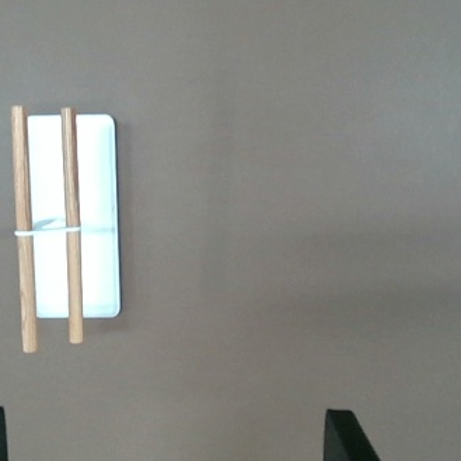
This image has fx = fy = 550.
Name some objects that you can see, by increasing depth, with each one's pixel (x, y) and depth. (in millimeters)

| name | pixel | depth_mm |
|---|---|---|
| wooden stick | [18, 117] | 513 |
| wooden stick | [69, 132] | 536 |
| white rectangular box | [95, 133] | 627 |

